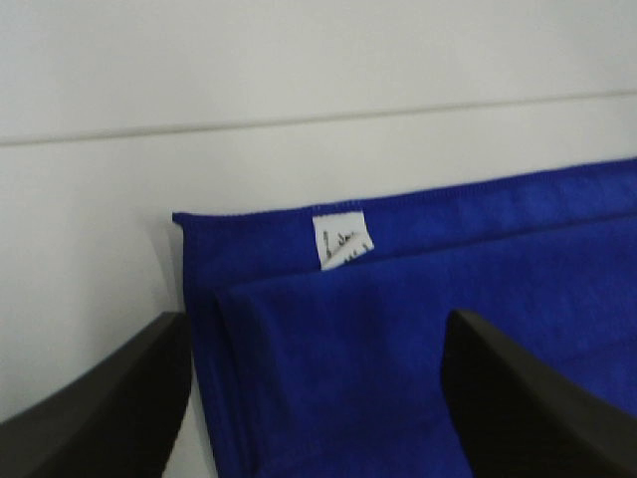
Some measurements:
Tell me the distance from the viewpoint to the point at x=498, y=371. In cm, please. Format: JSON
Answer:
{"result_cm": 9}
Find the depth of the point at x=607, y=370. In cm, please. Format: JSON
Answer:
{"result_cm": 24}
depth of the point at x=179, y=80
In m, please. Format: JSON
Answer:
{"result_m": 0.23}
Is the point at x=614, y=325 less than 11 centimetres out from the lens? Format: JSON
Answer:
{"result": false}
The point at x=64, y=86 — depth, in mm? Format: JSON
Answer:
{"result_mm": 218}
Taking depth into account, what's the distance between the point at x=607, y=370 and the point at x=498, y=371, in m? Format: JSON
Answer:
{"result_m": 0.18}
